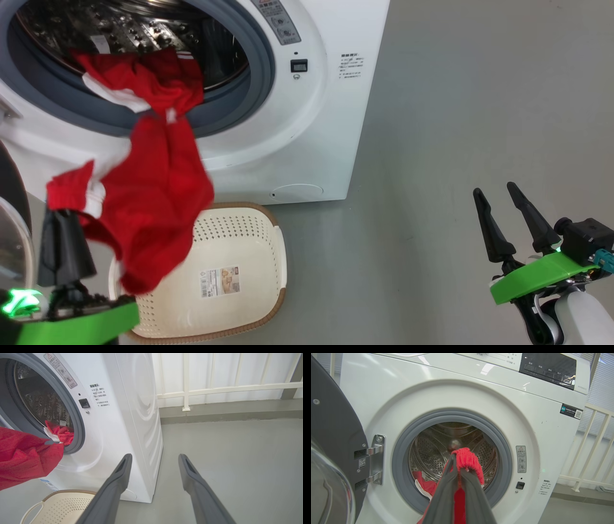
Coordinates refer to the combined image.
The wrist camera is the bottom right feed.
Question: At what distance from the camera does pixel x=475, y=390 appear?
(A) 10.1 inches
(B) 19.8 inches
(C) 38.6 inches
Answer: A

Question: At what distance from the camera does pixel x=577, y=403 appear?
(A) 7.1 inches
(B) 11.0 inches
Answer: B

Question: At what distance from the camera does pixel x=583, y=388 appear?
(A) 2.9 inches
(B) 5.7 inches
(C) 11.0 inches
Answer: C

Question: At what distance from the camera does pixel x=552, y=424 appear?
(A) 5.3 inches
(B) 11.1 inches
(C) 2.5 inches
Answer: B

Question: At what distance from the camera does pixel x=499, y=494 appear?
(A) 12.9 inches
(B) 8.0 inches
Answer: A

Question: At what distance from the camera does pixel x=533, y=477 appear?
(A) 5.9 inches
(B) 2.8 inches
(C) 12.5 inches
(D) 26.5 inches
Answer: C

